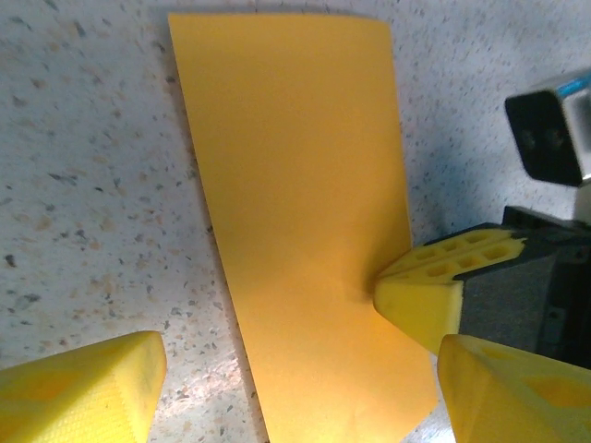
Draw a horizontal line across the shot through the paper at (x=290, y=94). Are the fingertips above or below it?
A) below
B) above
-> A
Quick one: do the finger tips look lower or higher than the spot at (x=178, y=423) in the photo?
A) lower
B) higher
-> B
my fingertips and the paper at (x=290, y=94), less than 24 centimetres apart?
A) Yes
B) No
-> A
